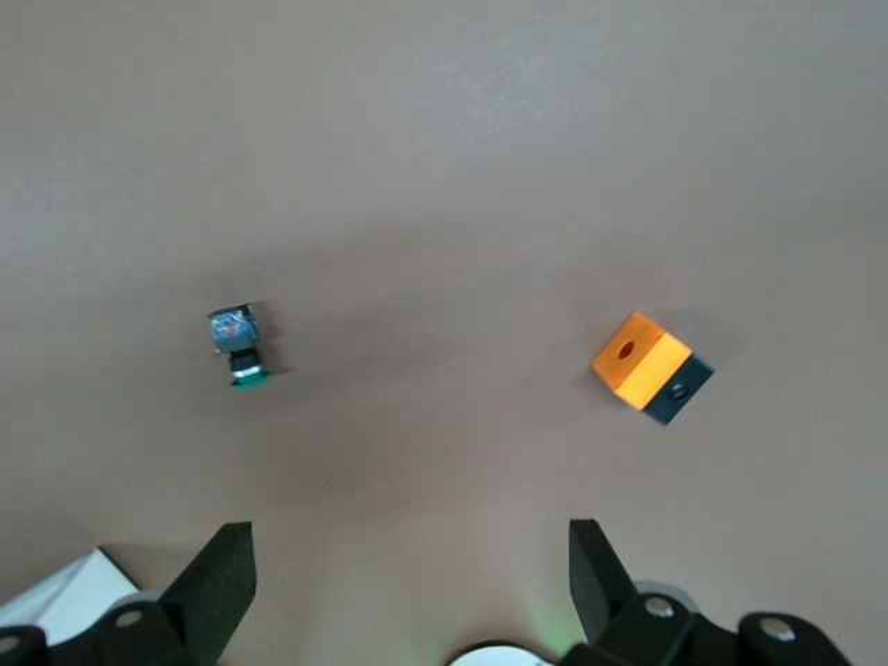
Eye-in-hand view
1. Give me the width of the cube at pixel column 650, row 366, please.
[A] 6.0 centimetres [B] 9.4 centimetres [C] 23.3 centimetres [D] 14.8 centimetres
B
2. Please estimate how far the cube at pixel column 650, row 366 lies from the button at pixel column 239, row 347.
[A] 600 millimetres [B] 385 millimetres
B
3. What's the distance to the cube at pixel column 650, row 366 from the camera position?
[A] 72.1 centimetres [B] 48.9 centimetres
B
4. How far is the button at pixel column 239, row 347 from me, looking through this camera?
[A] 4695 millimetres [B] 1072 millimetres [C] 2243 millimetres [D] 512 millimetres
D
